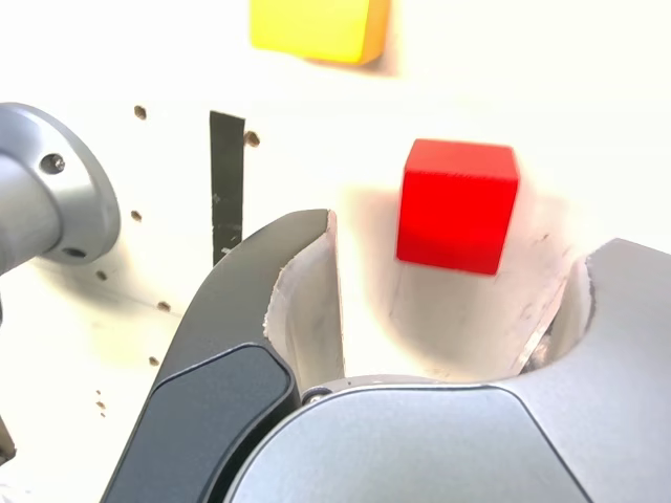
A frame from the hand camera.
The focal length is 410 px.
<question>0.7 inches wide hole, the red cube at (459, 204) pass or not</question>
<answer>nope</answer>
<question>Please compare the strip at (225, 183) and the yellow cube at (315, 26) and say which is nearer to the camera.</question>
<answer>the yellow cube</answer>
